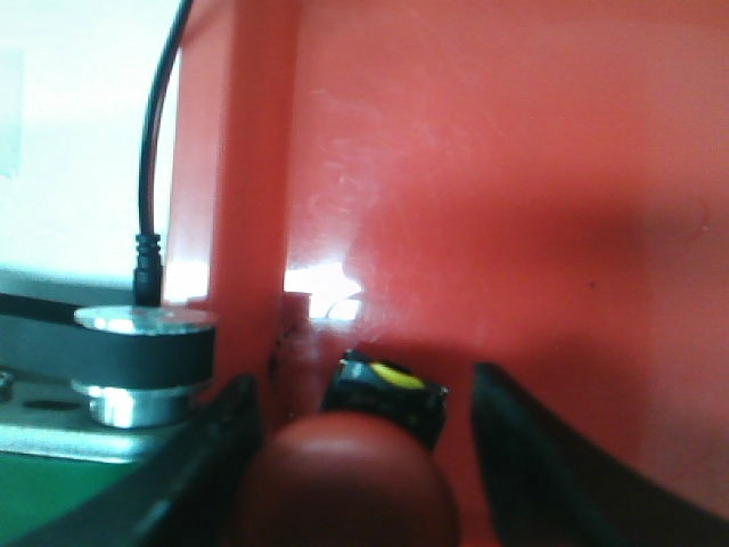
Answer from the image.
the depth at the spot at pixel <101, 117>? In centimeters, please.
17.7 centimeters.

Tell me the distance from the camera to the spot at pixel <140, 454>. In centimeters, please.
10.2 centimeters.

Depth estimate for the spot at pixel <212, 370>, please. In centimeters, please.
11.7 centimeters.

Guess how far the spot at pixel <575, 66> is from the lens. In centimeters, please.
16.5 centimeters.

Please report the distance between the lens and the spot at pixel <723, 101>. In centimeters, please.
16.2 centimeters.

